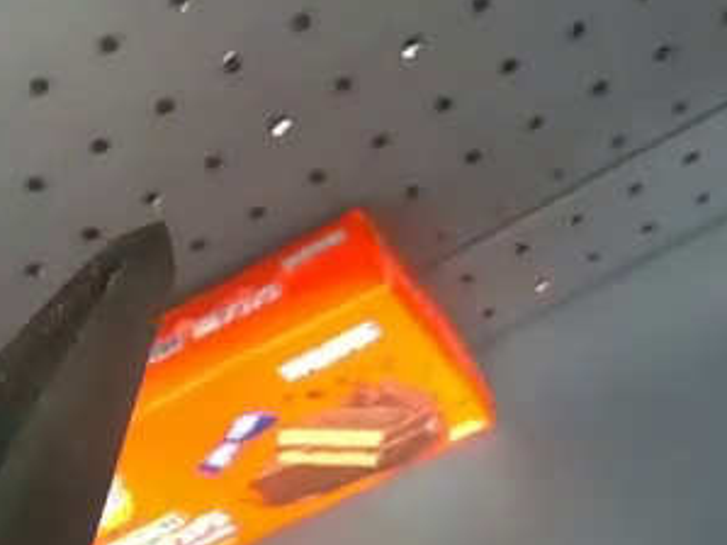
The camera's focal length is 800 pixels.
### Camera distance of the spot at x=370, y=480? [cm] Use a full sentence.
The spot at x=370, y=480 sits 31.5 cm from the camera.

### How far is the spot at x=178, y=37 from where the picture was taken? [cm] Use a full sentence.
The camera is separated from the spot at x=178, y=37 by 23.1 cm.

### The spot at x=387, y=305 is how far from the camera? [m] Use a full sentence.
The spot at x=387, y=305 is at a depth of 0.252 m.

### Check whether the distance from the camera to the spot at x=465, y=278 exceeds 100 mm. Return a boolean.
true

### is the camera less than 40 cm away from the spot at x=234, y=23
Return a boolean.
true

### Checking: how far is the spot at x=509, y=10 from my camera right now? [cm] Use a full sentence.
Along the camera's viewing axis, the spot at x=509, y=10 is 24.7 cm out.

